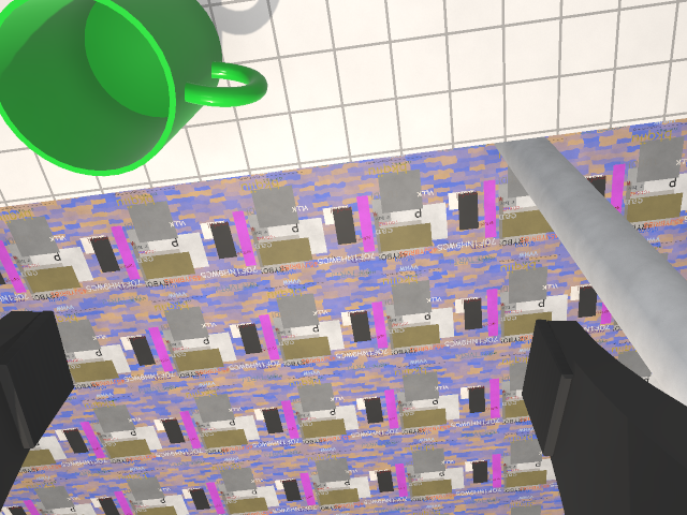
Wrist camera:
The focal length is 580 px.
Q1. Determine whether pixel (430,12) is positioned at a distance of less than 7 inches from the camera.
A1. no

Q2. Let me know the depth of the mug seen at (107,77). I need it in inches. Reply in plain English.
A2. Roughly 14.9 inches.

Q3. At what distance from the camera does pixel (346,288) appear, in inches? Reply in plain English.
A3. Roughly 57.7 inches from the viewpoint.

Q4. Need depth of pixel (156,117) from the camera. I need it in inches. Reply in plain English.
A4. It's roughly 15.3 inches from the lens.

Q5. So which is further, pixel (72,176) or pixel (100,136)? Reply in plain English.
A5. My answer is pixel (72,176).

Q6. Compute the depth of pixel (113,112) in camera coordinates. I need it in inches. Reply in plain English.
A6. 14.6 inches, roughly.

Q7. What's the distance to pixel (219,4) from the camera position, in inches? Reply in plain English.
A7. Looks like 14.1 inches.

Q8. what is distance between pixel (219,4) and the mug seen at (107,77)
I need it in inches. Reply in plain English.
A8. Around 3.4 inches, point to point.

